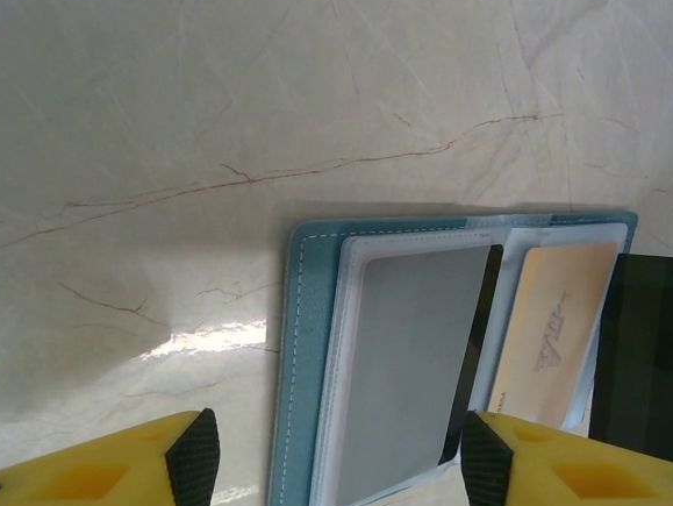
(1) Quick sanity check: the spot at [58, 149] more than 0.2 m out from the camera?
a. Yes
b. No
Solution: b
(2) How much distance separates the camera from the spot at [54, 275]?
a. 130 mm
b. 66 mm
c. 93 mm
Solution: c
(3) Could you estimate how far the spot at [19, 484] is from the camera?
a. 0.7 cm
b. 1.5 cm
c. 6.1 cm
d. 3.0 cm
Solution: c
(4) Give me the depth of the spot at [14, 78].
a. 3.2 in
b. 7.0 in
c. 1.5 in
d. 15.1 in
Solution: a
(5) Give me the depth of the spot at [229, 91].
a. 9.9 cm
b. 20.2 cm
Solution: a
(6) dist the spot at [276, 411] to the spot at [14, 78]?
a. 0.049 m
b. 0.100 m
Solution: b
